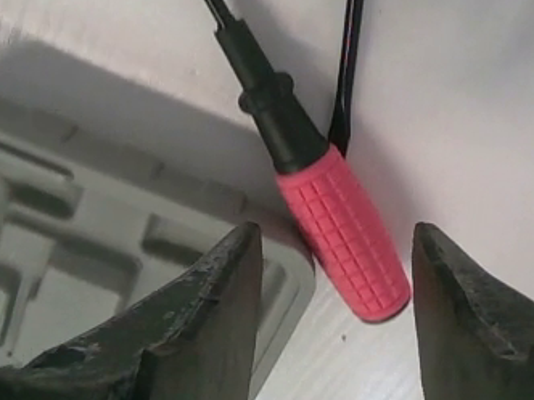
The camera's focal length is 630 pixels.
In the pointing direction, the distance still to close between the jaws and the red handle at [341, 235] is 1.7cm.
